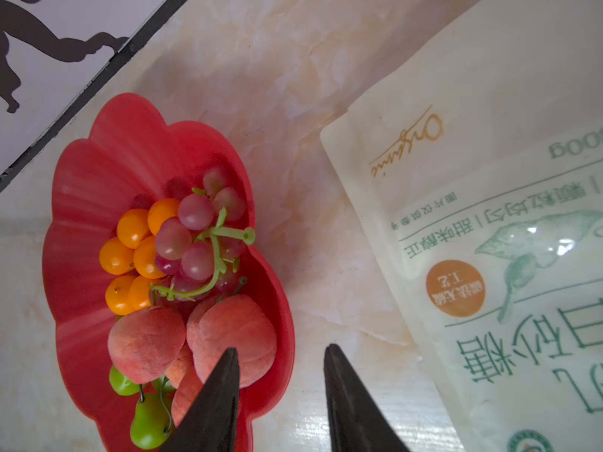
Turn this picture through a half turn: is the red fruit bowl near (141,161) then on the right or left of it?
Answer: right
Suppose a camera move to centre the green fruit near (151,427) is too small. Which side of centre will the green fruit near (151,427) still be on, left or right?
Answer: left
